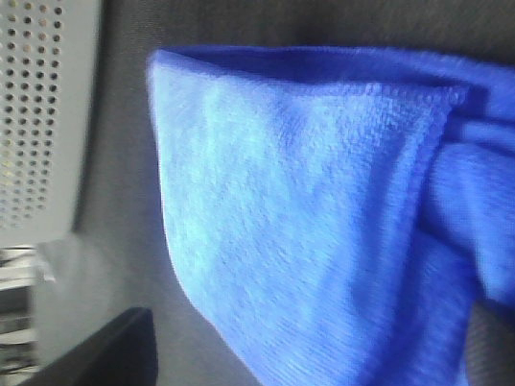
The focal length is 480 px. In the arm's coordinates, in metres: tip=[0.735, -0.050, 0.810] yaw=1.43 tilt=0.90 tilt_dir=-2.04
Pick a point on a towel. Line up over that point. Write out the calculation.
Towel: at (357, 192)
Where the gripper would land: (372, 318)
Gap right in the image: about -0.009 m
Gap up in the image: about 0.036 m
Image right, in the arm's axes = (cos(yaw), sin(yaw)) = (cos(1.43), sin(1.43)) = (0.140, 0.990)
Image up, in the arm's axes = (-sin(yaw), cos(yaw)) = (-0.990, 0.140)
Move = gap right * image right + gap up * image up = -0.009 * (0.140, 0.990) + 0.036 * (-0.990, 0.140) = (-0.037, -0.004) m
Target = tip + move = (0.735, -0.050) + (-0.037, -0.004) = (0.698, -0.054) m
Length of the move = sqrt((-0.037)^2 + (-0.004)^2) = 0.037 m
Lined up already (within 0.02 m)? 0.037 >= 0.02, so no
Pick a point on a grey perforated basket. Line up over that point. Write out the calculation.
Grey perforated basket: at (48, 36)
Where the gripper would land: (372, 318)
Gap right in the image: about -0.314 m
Gap up in the image: about 0.132 m
Image right, in the arm's axes = (cos(yaw), sin(yaw)) = (cos(1.43), sin(1.43)) = (0.140, 0.990)
Image up, in the arm's axes = (-sin(yaw), cos(yaw)) = (-0.990, 0.140)
Move = gap right * image right + gap up * image up = -0.314 * (0.140, 0.990) + 0.132 * (-0.990, 0.140) = (-0.175, -0.292) m
Target = tip + move = (0.735, -0.050) + (-0.175, -0.292) = (0.560, -0.342) m
Length of the move = sqrt((-0.175)^2 + (-0.292)^2) = 0.340 m
Lined up already (within 0.02 m)? 0.340 >= 0.02, so no
